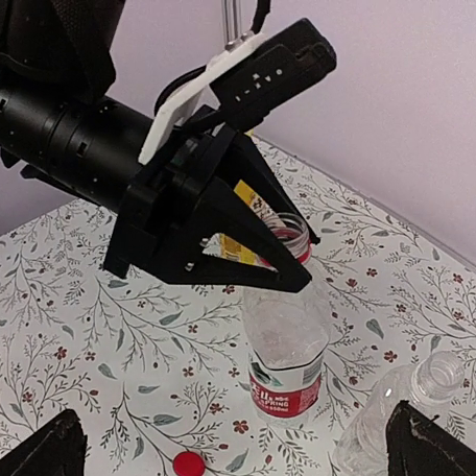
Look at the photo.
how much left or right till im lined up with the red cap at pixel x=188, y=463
From here, 43 millimeters to the left.
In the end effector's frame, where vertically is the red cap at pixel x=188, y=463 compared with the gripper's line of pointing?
245 millimeters down in the wrist view.
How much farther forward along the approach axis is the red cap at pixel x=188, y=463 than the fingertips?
Around 130 millimeters to go.
